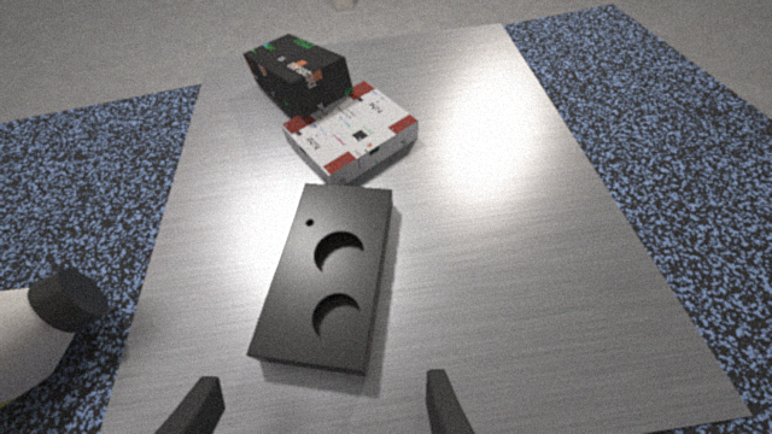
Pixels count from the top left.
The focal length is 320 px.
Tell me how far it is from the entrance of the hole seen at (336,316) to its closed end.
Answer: 0.8 centimeters.
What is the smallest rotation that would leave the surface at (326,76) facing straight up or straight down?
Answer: 79 deg.
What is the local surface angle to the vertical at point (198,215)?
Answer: 90 deg.
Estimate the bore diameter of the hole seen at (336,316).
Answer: 2.4 centimeters.
